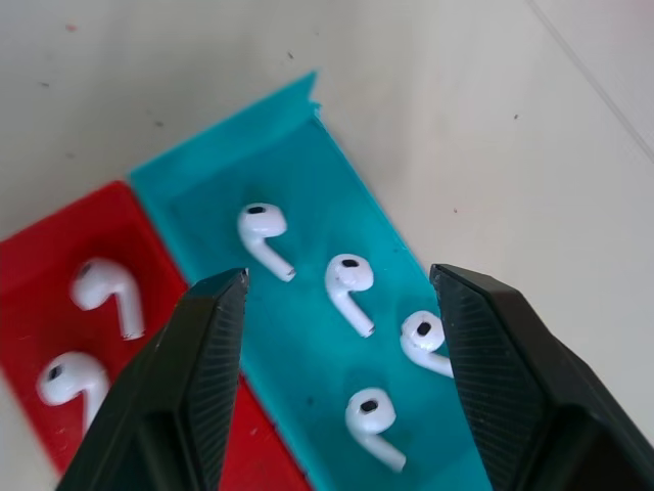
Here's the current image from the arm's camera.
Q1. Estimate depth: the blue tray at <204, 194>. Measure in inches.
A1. 6.5

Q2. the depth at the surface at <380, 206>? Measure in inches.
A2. 7.2

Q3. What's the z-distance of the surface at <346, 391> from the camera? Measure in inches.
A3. 6.4

